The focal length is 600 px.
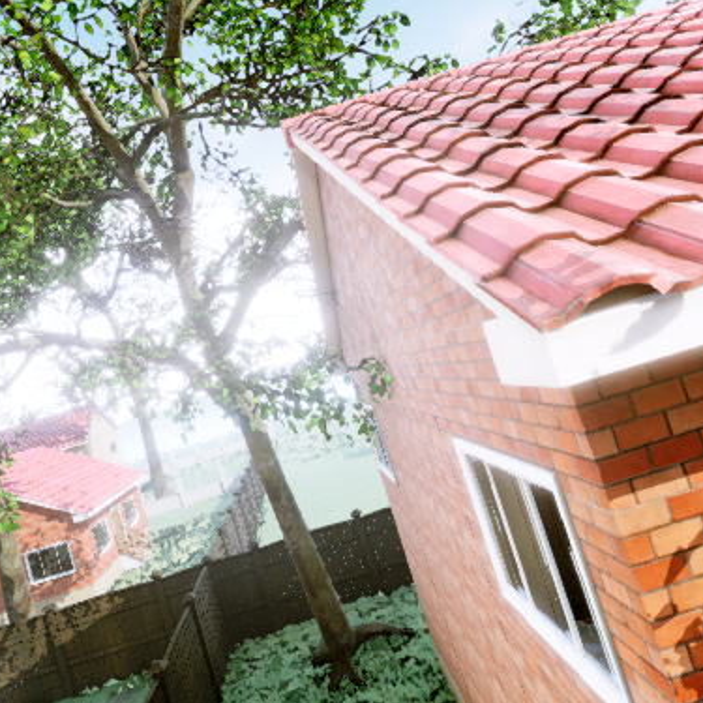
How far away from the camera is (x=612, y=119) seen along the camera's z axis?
428 centimetres

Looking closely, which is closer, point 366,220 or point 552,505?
point 366,220

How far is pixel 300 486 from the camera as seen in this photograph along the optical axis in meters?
37.5

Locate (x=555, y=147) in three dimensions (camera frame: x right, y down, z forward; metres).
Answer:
(1.32, -1.35, 4.07)

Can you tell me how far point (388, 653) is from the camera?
1401 centimetres

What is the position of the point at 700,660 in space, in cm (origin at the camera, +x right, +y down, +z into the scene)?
(153, 137, 293)

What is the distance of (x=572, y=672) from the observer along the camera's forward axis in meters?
4.27

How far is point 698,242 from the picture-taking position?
2.40 meters

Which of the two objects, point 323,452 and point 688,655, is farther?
point 323,452

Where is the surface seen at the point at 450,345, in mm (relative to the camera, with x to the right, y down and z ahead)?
(720, -53, 4627)

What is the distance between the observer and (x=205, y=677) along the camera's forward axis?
13383 millimetres

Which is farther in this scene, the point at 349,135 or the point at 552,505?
the point at 552,505

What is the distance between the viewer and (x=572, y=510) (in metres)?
3.37

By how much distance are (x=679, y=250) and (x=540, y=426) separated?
1268 millimetres

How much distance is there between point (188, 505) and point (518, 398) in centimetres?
4226

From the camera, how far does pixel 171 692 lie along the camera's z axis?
424 inches

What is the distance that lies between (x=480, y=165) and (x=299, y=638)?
15.1m

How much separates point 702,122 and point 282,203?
41.0 ft

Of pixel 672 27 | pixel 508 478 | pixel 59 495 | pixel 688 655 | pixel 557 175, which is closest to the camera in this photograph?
pixel 688 655

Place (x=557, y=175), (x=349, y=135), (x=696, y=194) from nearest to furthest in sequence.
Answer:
(x=696, y=194)
(x=557, y=175)
(x=349, y=135)

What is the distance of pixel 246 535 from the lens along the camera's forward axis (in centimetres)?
2583

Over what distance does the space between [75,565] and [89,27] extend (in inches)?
918

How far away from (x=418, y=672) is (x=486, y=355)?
11540mm
